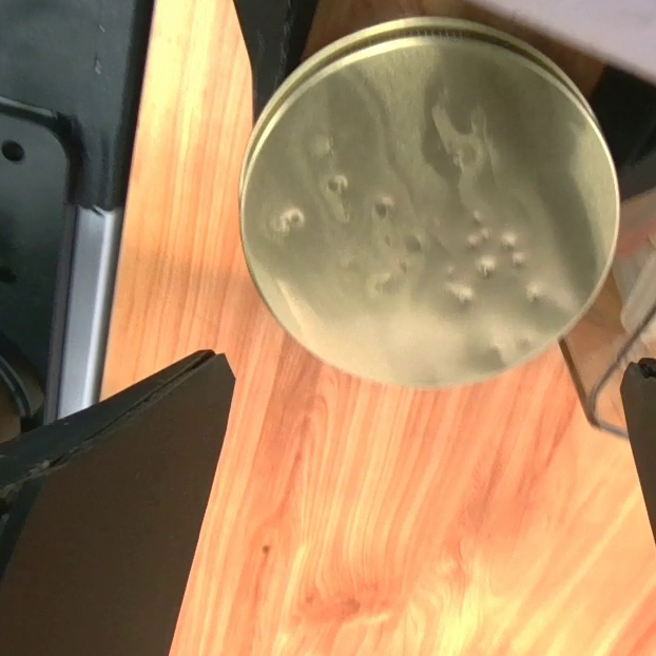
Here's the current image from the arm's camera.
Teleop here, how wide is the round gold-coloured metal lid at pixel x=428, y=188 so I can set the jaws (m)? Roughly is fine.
0.08 m

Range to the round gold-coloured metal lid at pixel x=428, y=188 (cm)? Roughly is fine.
14 cm

